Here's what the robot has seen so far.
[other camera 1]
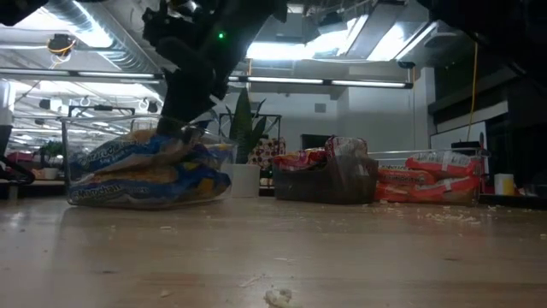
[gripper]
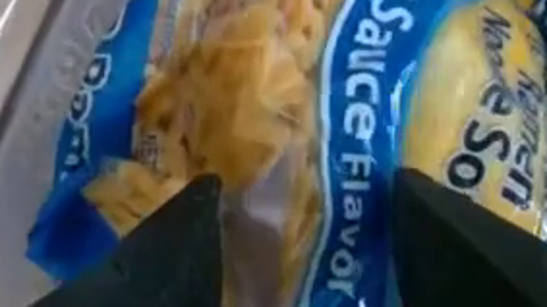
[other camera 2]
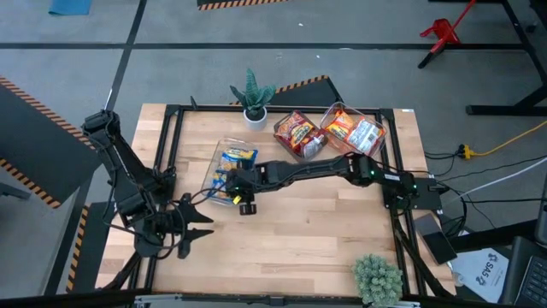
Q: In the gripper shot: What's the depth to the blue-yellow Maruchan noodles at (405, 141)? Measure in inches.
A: 4.0 inches.
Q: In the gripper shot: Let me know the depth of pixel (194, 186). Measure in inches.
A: 3.9 inches.
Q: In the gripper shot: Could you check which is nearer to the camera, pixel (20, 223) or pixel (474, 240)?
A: Pixel (474, 240).
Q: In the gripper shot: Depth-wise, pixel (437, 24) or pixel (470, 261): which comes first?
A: Pixel (470, 261).
